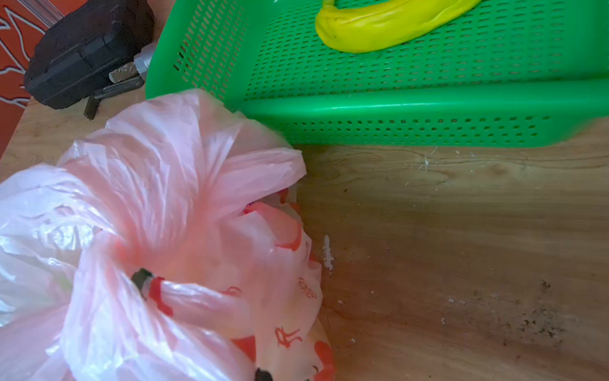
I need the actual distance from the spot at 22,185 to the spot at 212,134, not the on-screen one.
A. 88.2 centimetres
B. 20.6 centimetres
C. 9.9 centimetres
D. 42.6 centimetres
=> C
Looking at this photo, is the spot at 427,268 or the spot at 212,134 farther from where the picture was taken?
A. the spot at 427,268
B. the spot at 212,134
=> A
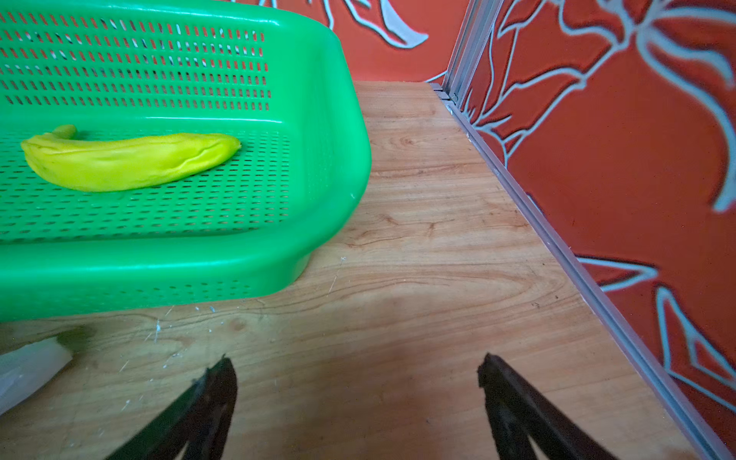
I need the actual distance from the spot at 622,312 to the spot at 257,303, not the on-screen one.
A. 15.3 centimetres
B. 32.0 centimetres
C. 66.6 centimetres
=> B
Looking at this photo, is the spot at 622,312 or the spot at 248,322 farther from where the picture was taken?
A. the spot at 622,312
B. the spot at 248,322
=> A
